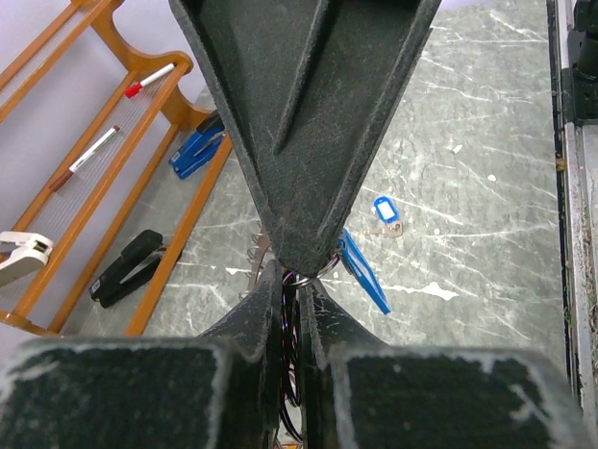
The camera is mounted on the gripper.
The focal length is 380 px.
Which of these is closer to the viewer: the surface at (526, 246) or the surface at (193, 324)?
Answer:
Looks like the surface at (526, 246).
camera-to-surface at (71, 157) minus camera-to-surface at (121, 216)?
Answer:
Just about -4.1in.
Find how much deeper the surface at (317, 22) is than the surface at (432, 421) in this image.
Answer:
Something like 2.2in.
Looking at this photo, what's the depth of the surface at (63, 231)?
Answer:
20.3in or so.
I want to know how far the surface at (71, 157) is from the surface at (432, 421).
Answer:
Straight line: 28.1in.
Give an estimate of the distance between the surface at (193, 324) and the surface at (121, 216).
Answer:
They're about 12.1in apart.
